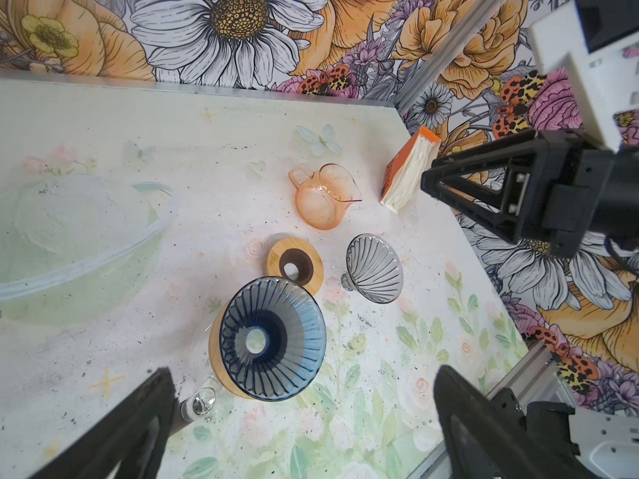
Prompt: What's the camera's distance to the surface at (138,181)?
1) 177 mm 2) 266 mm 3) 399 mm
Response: 3)

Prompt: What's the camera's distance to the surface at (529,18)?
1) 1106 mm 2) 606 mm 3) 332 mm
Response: 2)

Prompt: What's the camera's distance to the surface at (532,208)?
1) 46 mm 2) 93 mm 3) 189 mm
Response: 3)

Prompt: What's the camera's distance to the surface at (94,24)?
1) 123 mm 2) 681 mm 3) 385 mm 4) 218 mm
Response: 3)

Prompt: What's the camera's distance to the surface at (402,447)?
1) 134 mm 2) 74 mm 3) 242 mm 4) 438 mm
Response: 4)

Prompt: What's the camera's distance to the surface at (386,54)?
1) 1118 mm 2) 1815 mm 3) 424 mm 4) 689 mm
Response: 4)

